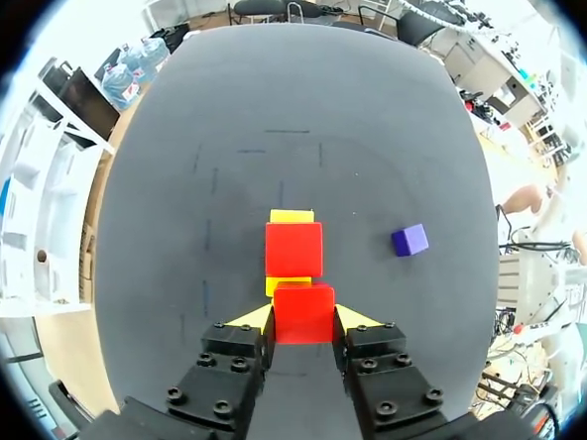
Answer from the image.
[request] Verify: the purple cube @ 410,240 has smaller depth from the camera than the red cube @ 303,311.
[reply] no
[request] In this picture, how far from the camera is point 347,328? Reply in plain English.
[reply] Along the camera's viewing axis, point 347,328 is 3.0 inches out.
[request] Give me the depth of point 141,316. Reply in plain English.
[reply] Looking through the camera, point 141,316 is about 7.9 inches away.
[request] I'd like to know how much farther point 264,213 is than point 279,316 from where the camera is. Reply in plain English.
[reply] Point 264,213 is more remote from the camera than point 279,316 by 5.4 inches.
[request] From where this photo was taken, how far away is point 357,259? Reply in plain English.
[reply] Point 357,259 appears at a camera distance of 8.9 inches.
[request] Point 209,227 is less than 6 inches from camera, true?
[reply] no
